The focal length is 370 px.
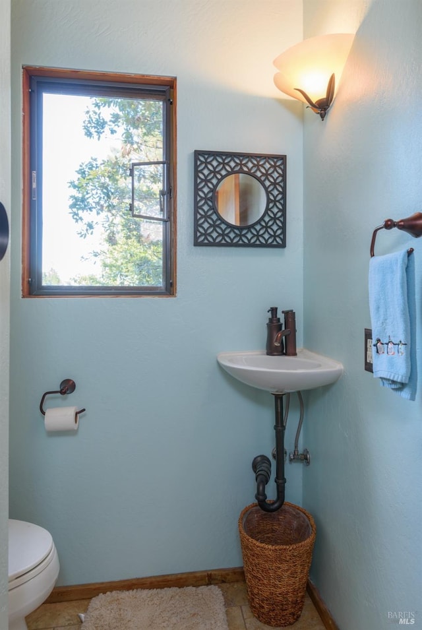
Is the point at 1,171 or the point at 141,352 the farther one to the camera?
the point at 141,352

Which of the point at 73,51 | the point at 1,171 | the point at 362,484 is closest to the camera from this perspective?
the point at 1,171

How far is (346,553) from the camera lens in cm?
137

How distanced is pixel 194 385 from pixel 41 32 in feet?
5.50

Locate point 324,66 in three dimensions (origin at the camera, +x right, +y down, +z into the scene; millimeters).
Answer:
(426, -935, 1397)

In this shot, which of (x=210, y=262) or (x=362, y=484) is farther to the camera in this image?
(x=210, y=262)

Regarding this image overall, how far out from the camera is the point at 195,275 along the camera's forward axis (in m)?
1.71

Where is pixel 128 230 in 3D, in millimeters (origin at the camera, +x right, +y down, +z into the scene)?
(-388, -399, 1753)

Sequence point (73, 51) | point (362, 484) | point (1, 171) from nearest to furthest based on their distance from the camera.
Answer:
point (1, 171) → point (362, 484) → point (73, 51)

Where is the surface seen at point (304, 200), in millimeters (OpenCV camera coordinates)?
(448, -544, 1766)

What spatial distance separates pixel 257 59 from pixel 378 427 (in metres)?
1.67

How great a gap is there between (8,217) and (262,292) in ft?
3.60

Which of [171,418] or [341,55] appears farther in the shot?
[171,418]

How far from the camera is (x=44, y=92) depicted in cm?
168

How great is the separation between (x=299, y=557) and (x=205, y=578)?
54 cm

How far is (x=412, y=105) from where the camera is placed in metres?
0.99

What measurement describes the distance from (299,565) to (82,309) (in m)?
1.36

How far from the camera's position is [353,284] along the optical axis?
1.34 metres

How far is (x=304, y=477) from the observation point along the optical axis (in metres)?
1.77

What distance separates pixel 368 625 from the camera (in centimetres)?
121

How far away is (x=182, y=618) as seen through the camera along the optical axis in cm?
151

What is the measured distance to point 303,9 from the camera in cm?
174

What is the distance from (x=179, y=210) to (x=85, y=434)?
1.09 metres
